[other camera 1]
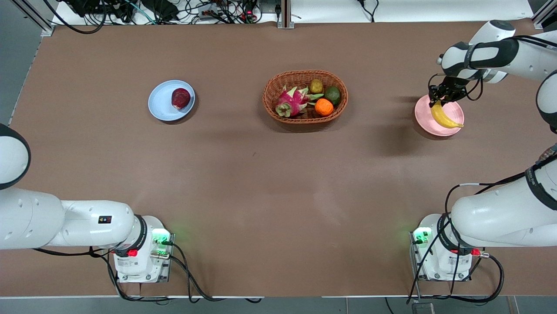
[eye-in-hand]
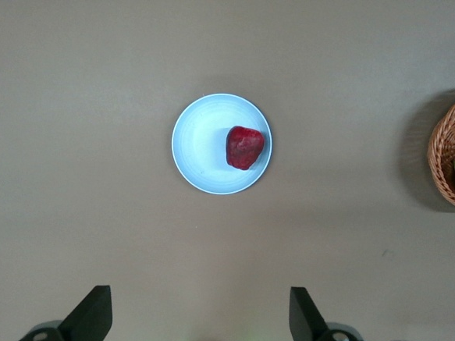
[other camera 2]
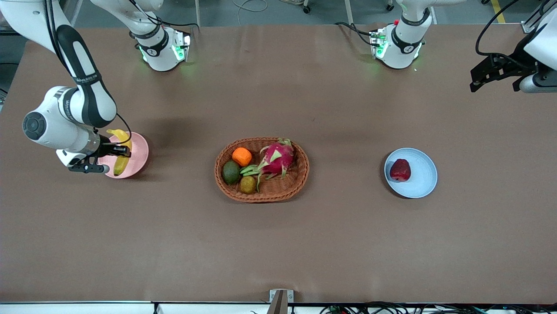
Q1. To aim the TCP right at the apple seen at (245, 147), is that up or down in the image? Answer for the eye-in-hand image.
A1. Up.

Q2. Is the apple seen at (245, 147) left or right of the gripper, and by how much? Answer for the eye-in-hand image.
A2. 5.9 cm to the right.

